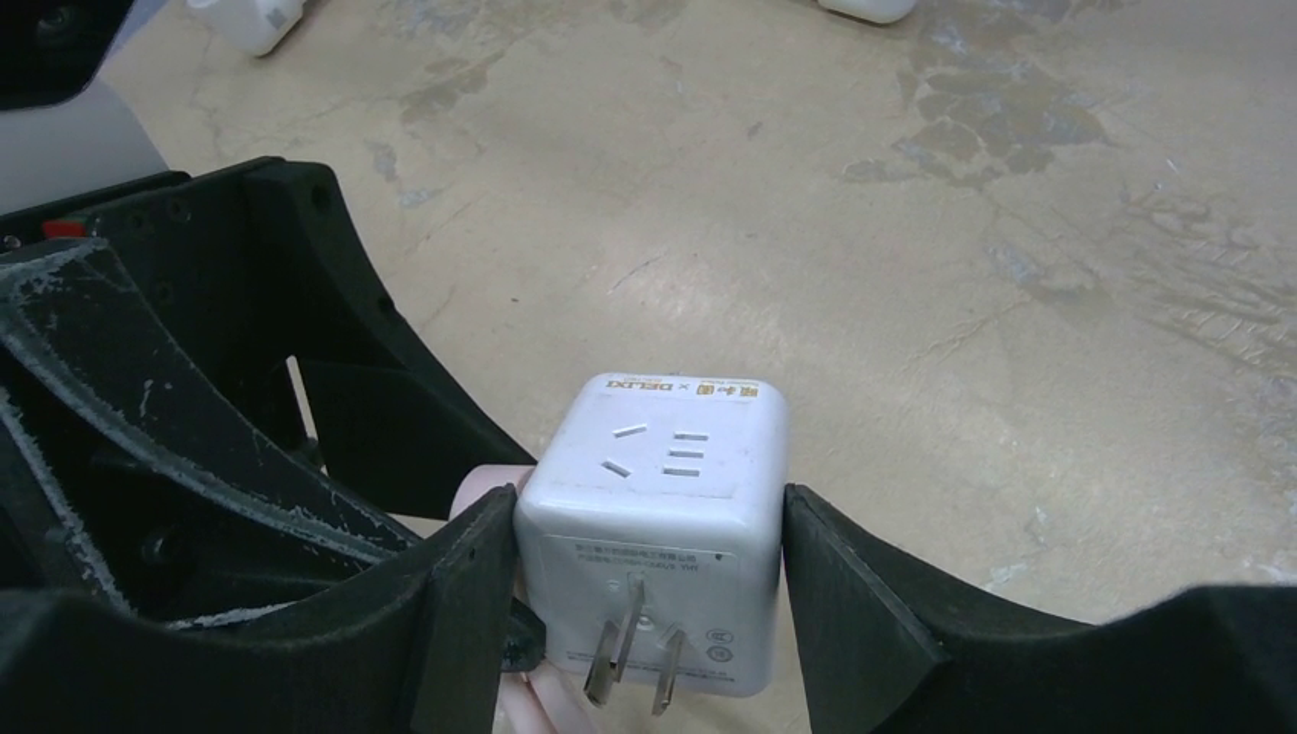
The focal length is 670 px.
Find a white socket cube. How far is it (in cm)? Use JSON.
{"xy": [661, 459], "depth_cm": 14.4}
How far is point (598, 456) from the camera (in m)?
0.15
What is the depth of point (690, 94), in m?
0.36
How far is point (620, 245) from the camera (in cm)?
33.2
